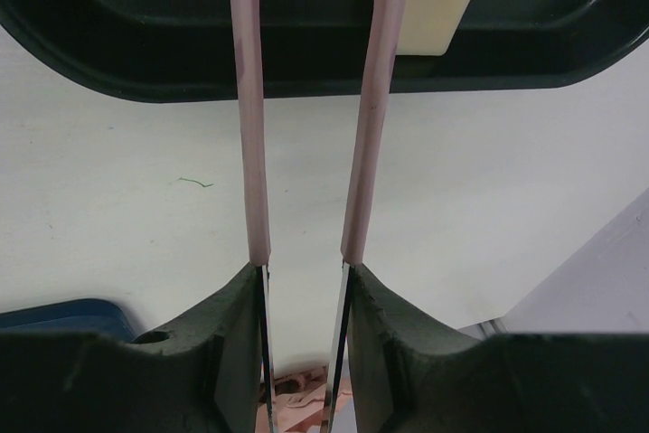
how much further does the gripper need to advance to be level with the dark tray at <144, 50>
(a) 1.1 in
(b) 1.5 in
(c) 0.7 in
b
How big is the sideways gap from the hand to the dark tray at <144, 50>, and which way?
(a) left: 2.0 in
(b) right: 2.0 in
a
